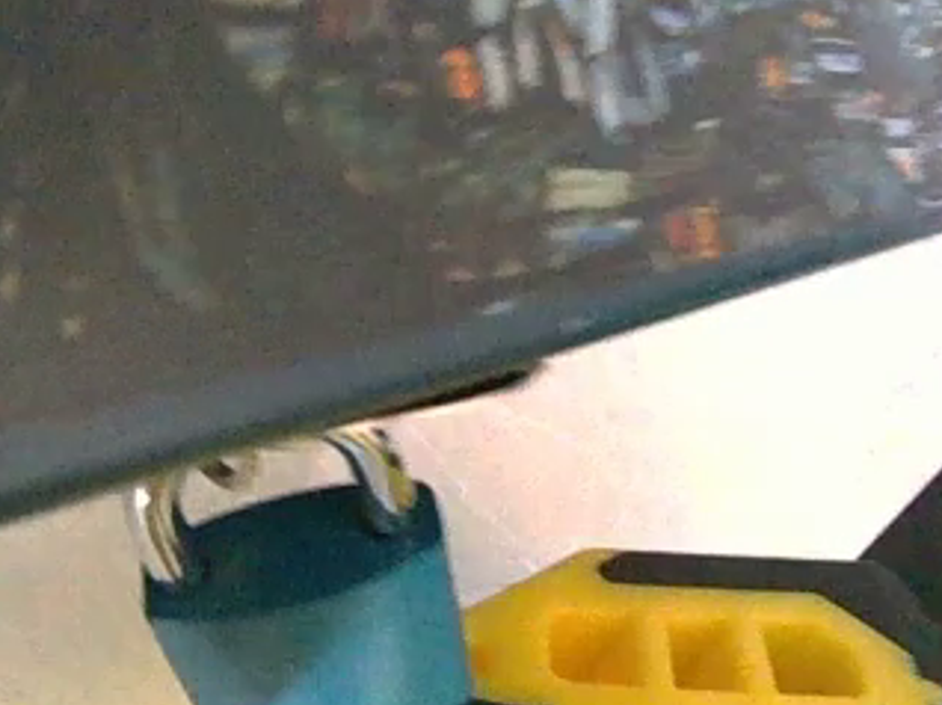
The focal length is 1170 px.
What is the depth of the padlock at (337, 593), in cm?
10.1
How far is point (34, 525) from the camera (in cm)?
13.3
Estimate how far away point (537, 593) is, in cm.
13.1
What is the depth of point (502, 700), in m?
0.117
